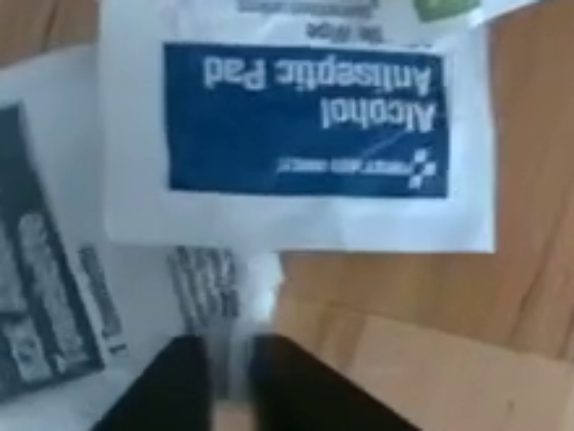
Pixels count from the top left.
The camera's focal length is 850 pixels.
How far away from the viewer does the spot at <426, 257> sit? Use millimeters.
~112mm
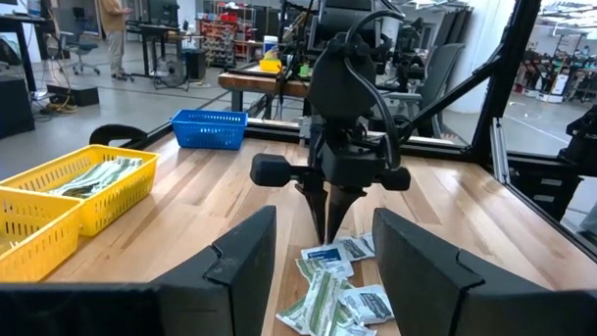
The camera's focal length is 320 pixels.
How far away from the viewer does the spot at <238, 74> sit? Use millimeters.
~1241mm
